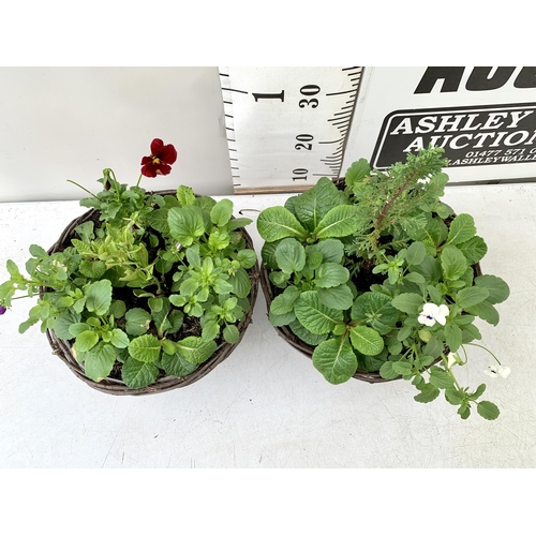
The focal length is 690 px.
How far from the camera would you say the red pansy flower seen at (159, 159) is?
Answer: Somewhere near 1.053 meters.
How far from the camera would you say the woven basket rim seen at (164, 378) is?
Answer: Somewhere near 1.052 meters.
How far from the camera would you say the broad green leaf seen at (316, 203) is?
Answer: Somewhere near 1.105 meters.
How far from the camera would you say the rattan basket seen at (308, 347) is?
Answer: Somewhere near 1.086 meters.
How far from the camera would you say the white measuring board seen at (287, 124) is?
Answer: Somewhere near 1.234 meters.
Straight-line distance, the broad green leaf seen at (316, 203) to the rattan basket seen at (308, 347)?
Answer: Somewhere around 0.229 meters.
